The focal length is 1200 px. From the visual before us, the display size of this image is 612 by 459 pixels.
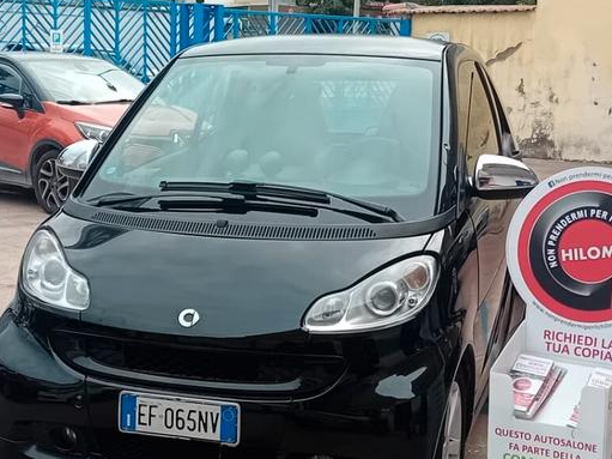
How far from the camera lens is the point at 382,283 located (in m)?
3.81

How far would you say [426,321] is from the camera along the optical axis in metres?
3.82

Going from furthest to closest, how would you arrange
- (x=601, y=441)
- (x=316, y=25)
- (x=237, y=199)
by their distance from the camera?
(x=316, y=25) > (x=237, y=199) > (x=601, y=441)

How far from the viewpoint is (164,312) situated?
3.76 metres

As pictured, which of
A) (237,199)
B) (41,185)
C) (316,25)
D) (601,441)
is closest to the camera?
(601,441)

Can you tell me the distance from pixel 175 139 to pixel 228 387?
1360 mm

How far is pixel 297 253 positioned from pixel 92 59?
982cm

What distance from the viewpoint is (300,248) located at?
3.97m

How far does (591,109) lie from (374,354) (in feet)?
57.3

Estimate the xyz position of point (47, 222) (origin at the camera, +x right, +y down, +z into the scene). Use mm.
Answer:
(-966, -27, 4464)

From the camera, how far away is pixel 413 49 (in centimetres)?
502

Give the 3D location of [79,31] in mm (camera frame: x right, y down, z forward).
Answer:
(-3208, -2797, 17026)

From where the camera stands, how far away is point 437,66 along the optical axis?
487 cm

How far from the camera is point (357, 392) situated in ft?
11.9

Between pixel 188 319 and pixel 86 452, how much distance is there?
22.3 inches

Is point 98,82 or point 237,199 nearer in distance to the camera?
point 237,199

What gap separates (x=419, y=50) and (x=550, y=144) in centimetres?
1645

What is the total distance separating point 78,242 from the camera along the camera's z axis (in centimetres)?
416

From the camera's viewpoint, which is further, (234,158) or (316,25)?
(316,25)

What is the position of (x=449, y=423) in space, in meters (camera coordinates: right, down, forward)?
(0.47, 0.63, 3.92)

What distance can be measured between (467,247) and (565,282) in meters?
0.73

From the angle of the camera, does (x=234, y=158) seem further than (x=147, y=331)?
Yes

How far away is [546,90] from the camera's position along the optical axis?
20984 mm
